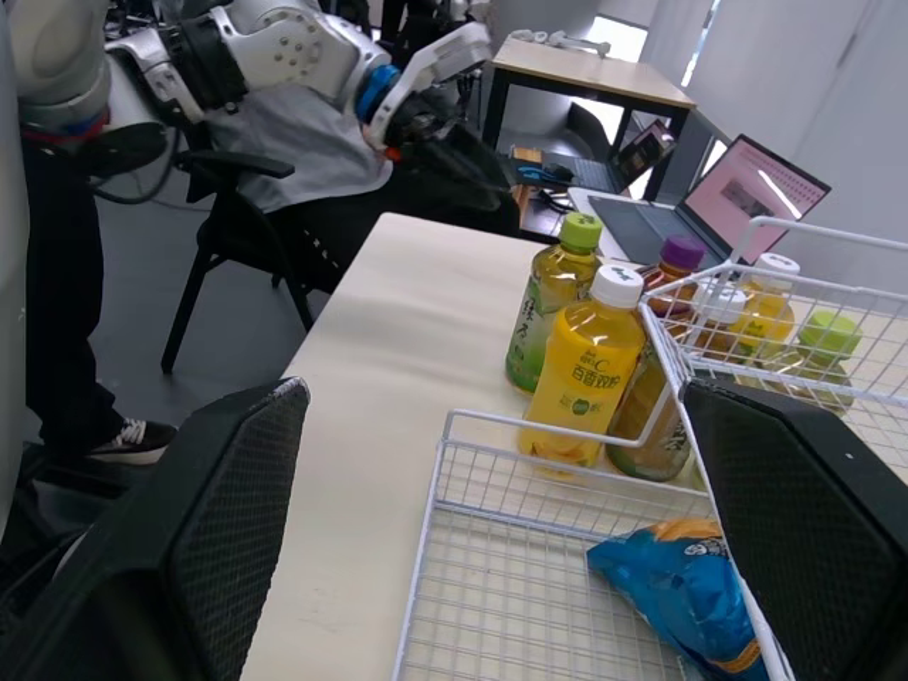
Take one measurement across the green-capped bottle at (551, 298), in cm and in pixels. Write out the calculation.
Actual size ≈ 15.1 cm
Edges: (515, 387), (585, 216)
Size in pixels = √((585 − 515)² + (387 − 216)²) = 185 px
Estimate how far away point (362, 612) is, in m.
0.290
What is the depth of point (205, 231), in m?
1.216
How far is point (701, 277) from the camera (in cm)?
25.8
